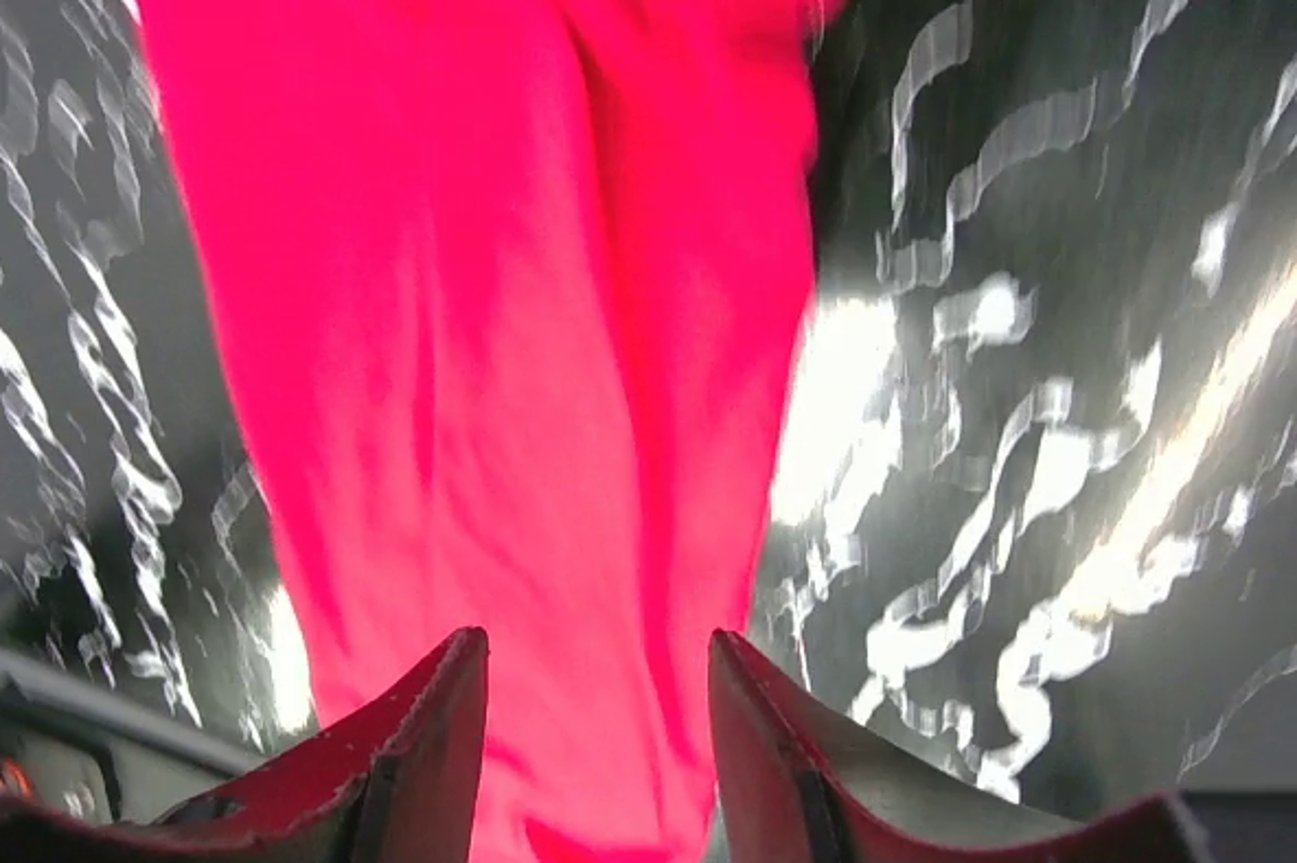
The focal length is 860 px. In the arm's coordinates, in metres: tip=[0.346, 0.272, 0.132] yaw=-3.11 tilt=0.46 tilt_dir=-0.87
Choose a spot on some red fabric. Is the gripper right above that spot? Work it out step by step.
Red fabric: pixel (500, 228)
Spot straight below the gripper: (714, 418)
Error right in the image ≈ -0.061 m
Error up in the image ≈ 0.048 m
Image right, in the arm's axes = (cos(yaw), sin(yaw)) = (cos(-3.11), sin(-3.11)) = (-1.000, -0.032)
Image up, in the arm's axes = (-sin(yaw), cos(yaw)) = (0.032, -1.000)
Move = error right × image right + error up × image up = -0.061 × (-1.000, -0.032) + 0.048 × (0.032, -1.000) = (0.063, -0.046) m
New position = tip + move = (0.346, 0.272) + (0.063, -0.046) = (0.409, 0.226) m
Length of the move = √(0.063² + (-0.046)²) = 0.078 m
Lined up (within 0.02 m)? 0.078 ≥ 0.02, so no
